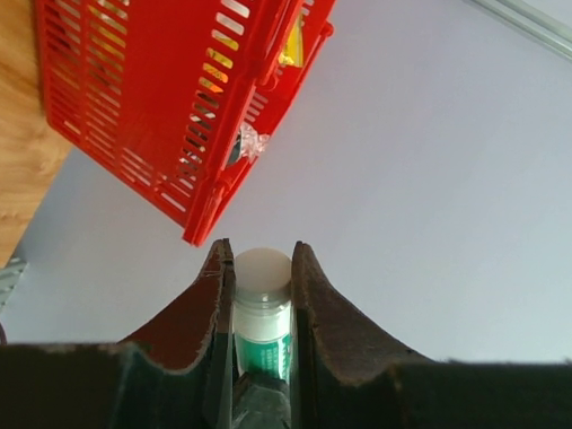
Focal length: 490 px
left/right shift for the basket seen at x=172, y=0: Left: 7.3 centimetres.
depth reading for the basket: 36.5 centimetres.
